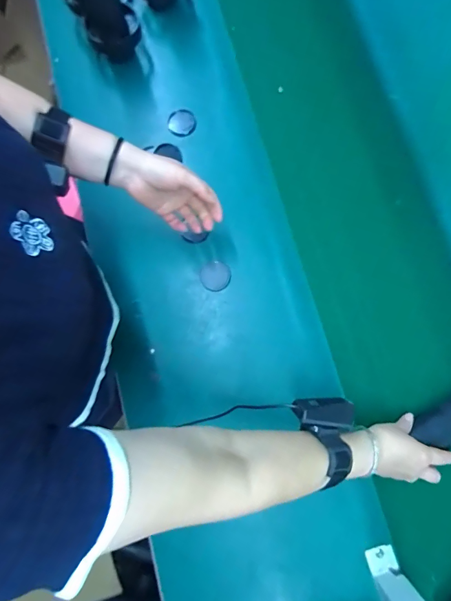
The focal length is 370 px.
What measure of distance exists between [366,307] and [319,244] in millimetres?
135

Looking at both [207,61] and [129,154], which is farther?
[207,61]

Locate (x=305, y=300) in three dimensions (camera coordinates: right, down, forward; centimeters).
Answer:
(13.7, 0.1, 62.8)

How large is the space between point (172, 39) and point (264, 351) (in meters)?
0.64

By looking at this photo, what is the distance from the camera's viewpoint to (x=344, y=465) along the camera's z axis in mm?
412

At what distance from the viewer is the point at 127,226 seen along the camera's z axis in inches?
24.77

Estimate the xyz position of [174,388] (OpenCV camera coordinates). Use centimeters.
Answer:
(-7.9, 13.8, 57.7)

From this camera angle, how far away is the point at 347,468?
1.353ft

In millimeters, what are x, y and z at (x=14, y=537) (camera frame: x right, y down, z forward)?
(-107, 120, 188)

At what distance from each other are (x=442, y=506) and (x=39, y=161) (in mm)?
682

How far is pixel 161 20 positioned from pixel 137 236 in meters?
0.46

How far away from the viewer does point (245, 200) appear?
0.66 metres

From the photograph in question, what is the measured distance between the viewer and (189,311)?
0.62 meters

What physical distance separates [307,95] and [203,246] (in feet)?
1.16

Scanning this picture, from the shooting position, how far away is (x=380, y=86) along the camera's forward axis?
2.223 feet

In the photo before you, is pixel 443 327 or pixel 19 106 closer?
pixel 19 106

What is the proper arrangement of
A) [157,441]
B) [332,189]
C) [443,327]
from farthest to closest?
[332,189], [443,327], [157,441]

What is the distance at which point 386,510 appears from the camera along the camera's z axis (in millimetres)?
560

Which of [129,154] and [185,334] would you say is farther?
[185,334]

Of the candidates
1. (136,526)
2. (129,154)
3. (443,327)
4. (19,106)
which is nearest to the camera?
(136,526)

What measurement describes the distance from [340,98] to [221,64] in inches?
9.41

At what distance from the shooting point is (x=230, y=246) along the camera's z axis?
0.65m

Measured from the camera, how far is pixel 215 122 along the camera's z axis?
692 mm
